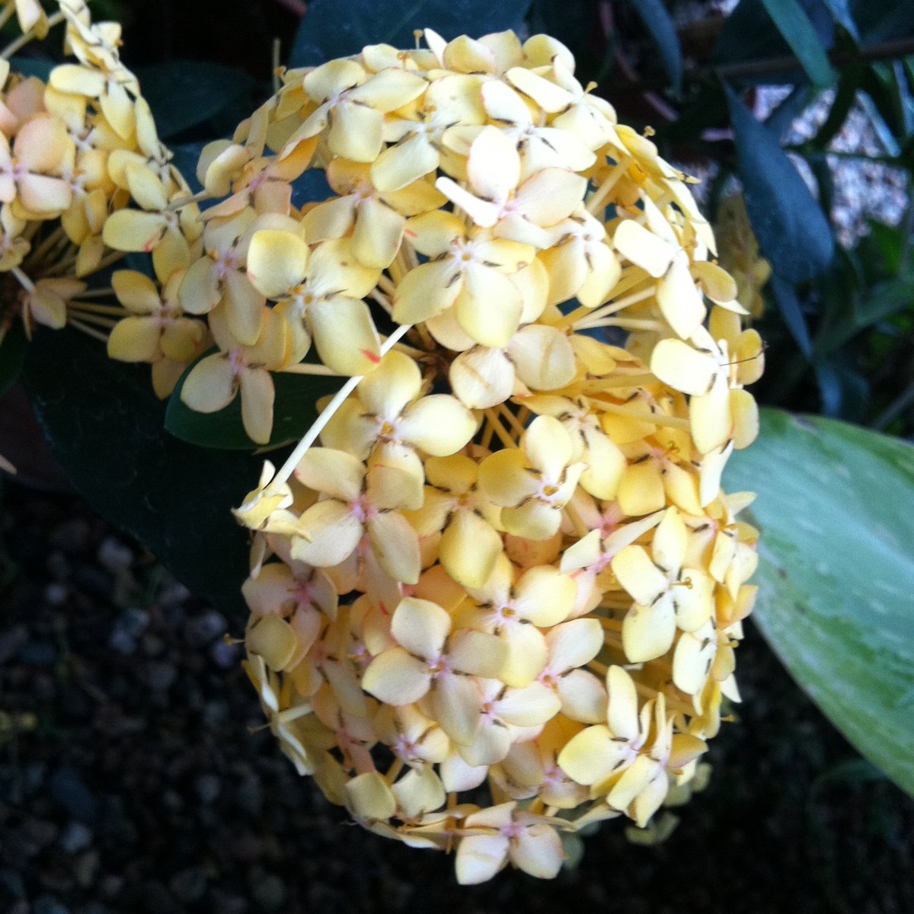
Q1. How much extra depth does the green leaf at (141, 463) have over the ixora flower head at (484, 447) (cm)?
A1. 5.4 cm

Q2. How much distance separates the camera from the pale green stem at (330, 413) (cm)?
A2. 22.6 cm

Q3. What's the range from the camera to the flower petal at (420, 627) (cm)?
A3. 22.8 cm

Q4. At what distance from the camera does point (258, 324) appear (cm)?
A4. 22.8 cm

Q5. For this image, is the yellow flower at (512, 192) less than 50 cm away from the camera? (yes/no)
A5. Yes

